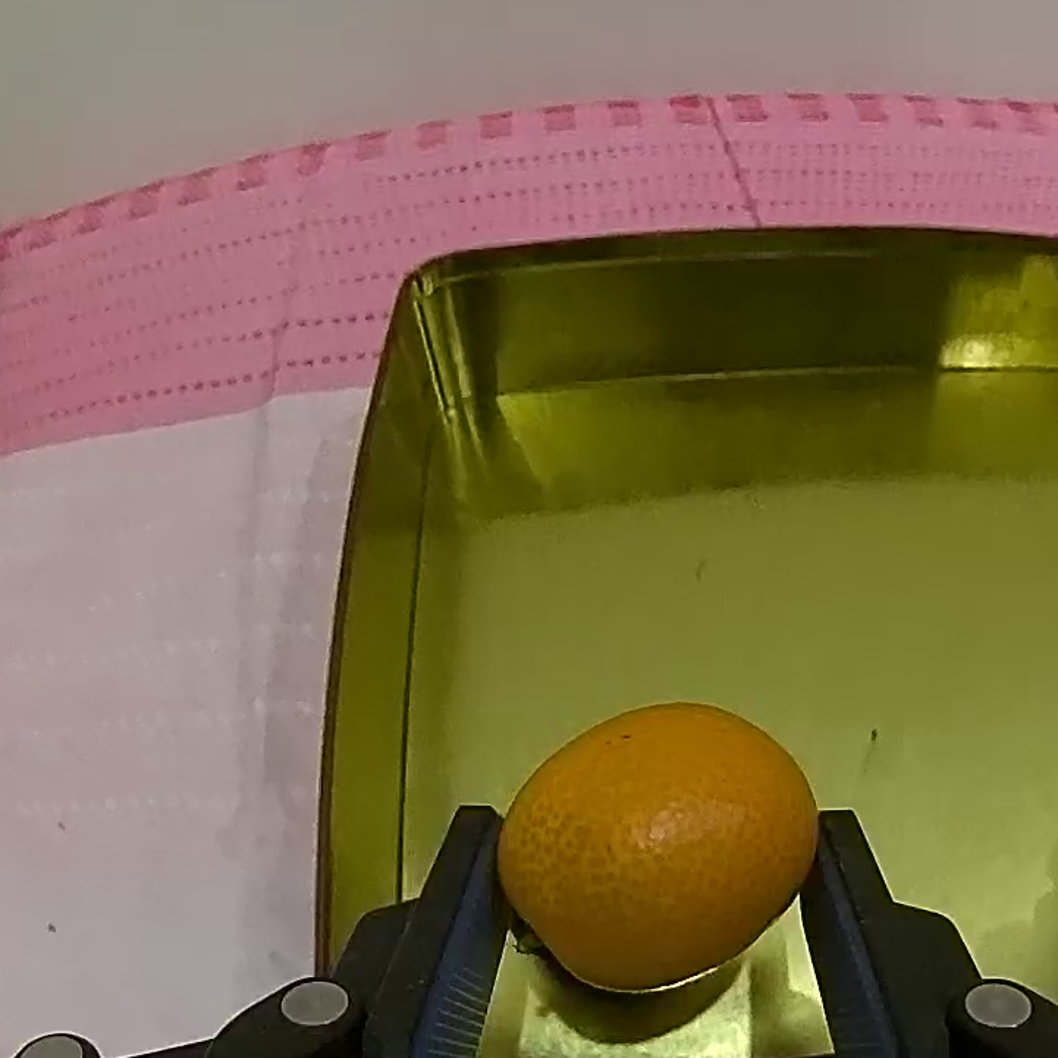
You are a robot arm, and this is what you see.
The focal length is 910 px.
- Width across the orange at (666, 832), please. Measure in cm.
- Probably around 3.8 centimeters.
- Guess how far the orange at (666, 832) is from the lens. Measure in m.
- 0.100 meters, roughly.
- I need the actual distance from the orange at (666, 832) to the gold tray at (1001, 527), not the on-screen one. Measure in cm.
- Roughly 15.0 centimeters.
